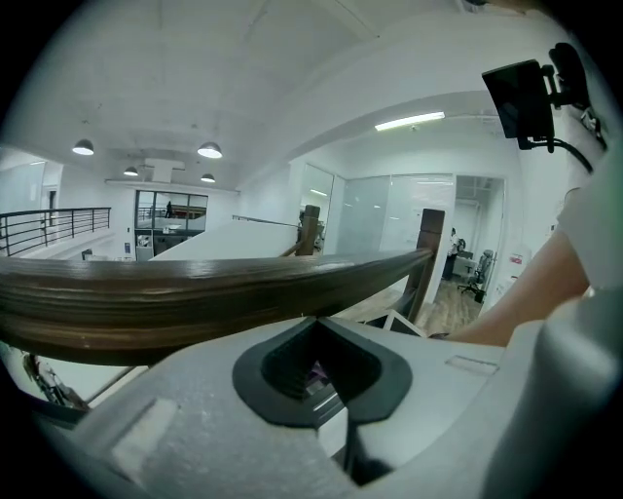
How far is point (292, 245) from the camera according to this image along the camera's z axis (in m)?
1.855

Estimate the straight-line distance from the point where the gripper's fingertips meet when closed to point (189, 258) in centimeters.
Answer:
158.5

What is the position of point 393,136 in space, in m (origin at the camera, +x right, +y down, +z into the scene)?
(1.697, -2.356, 2.490)

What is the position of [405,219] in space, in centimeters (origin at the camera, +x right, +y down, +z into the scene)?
(174.0, -52.0, 253.1)

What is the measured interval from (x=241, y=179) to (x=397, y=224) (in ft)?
16.599

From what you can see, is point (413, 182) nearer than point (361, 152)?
Yes

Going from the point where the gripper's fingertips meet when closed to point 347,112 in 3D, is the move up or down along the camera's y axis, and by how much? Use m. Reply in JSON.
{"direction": "up", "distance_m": 1.452}

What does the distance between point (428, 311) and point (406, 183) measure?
234.4 cm

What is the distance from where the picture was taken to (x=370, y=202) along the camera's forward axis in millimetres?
3111

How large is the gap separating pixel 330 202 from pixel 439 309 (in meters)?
3.145

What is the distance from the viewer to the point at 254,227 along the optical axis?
1.524m

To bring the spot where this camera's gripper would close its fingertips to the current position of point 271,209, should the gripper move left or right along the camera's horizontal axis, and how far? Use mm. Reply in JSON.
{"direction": "left", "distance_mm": 995}

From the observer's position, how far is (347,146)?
11.195 feet

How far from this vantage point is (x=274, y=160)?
251.2 cm

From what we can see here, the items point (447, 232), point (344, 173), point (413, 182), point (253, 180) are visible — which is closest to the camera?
point (447, 232)

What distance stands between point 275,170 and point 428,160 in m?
3.110

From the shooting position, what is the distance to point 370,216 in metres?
3.127

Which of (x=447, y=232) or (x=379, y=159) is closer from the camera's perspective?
(x=447, y=232)

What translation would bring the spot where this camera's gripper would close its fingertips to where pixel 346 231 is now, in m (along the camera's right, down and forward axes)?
(0.793, -0.445, 3.541)

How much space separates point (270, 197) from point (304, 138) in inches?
71.85

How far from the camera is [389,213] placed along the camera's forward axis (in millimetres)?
2772

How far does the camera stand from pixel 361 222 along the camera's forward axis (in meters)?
3.297

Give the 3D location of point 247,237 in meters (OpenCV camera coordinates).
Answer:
(-0.710, -0.103, 1.489)

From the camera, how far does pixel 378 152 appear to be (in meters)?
2.820

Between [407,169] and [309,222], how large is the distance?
2327mm

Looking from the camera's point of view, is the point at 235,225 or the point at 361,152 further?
the point at 361,152

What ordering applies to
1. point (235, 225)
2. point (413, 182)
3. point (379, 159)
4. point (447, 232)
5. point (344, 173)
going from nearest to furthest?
point (235, 225) < point (447, 232) < point (413, 182) < point (379, 159) < point (344, 173)
